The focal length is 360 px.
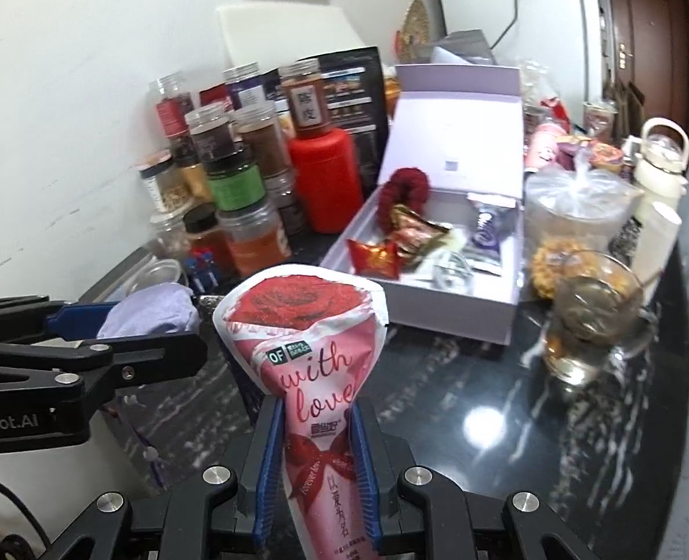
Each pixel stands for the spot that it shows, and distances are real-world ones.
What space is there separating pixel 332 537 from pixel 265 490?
0.04 m

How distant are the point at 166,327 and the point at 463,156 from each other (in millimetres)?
501

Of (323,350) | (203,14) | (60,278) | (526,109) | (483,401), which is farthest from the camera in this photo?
(526,109)

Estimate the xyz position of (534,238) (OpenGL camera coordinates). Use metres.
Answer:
(0.253, 0.059, -0.427)

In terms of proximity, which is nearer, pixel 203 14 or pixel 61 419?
pixel 61 419

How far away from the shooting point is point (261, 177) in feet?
1.47

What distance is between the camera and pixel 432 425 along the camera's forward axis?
29.6 cm

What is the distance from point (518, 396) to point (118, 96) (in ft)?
2.13

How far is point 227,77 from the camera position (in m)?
0.47

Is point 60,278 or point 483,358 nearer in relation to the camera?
point 483,358

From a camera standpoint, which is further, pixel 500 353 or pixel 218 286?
pixel 218 286

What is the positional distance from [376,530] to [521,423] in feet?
0.91

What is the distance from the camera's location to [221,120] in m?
0.44

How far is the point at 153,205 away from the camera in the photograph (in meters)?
0.52

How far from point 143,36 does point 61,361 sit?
571mm

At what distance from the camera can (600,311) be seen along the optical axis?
236 mm

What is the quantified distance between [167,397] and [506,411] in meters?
0.36

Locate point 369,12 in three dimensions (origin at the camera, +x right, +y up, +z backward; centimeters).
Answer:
(8.2, 71.7, -75.9)

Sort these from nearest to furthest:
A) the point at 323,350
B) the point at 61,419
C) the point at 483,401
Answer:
the point at 61,419
the point at 323,350
the point at 483,401

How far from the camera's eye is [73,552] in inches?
1.54

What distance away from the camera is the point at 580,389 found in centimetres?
28.9

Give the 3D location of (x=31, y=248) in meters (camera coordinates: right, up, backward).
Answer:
(-0.452, 0.060, -0.371)

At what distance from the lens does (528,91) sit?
68.3cm
